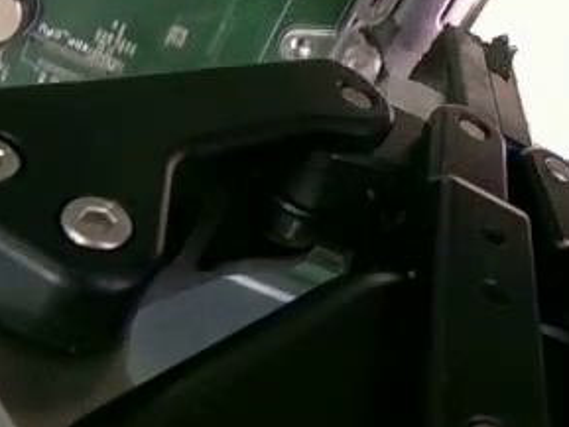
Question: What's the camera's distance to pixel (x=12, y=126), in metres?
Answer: roughly 0.08 metres

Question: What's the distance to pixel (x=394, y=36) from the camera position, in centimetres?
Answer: roughly 16 centimetres

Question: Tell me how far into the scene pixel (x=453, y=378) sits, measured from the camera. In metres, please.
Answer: roughly 0.07 metres

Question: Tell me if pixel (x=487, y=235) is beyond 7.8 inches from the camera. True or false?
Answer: false

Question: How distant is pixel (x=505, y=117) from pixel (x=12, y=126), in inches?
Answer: roughly 3 inches

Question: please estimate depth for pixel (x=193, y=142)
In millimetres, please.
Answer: roughly 90 millimetres

